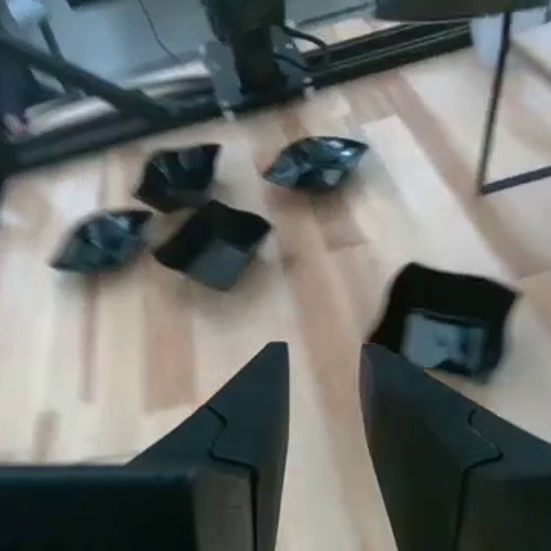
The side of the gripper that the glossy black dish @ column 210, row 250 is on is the left.
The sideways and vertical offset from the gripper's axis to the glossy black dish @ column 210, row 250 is 74 millimeters left and 86 millimeters down.
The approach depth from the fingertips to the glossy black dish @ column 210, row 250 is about 357 millimeters.
